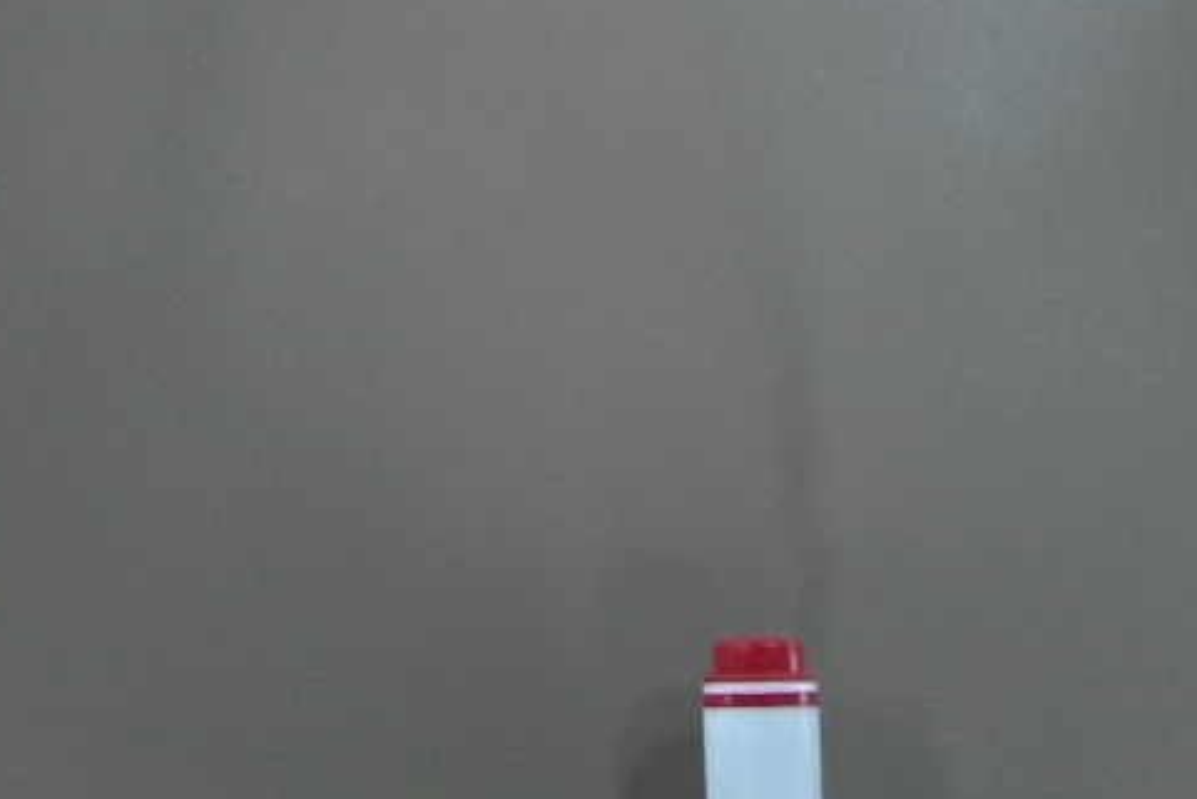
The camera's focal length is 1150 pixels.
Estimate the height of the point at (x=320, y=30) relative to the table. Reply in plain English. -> It's 0.0 cm up.
